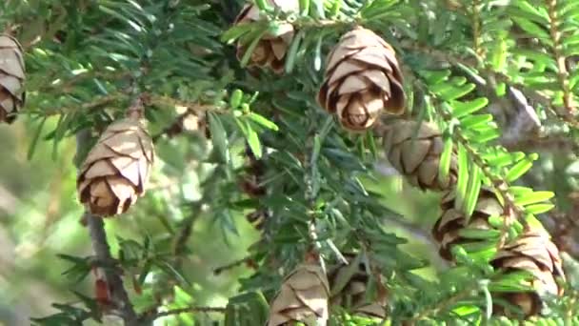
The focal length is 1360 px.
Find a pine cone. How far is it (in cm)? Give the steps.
Location: (362, 80)
Endpoints: (358, 130), (366, 30)
Size in pixels = √((366 - 358)² + (130 - 30)²) = 100 px
Real size ≈ 1.9 cm
Depth = focal length × real size / size in pixels = 1360 × 1.9 / 100 = 25.8 cm
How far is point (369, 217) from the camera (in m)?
0.300
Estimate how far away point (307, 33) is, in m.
0.272
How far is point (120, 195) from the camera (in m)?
0.265
